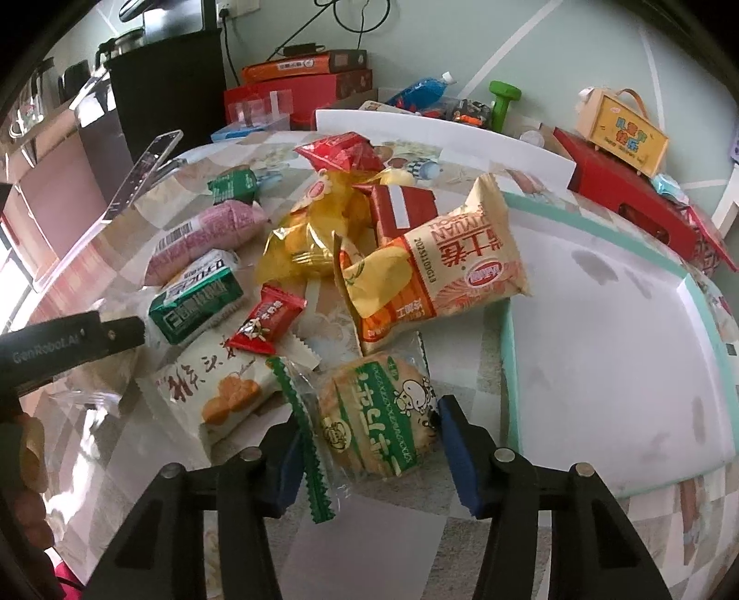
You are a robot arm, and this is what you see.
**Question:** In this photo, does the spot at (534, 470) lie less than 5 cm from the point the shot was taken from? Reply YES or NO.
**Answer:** NO

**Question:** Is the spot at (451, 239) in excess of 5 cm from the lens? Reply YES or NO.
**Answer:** YES

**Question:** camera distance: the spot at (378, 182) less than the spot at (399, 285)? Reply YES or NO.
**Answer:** NO

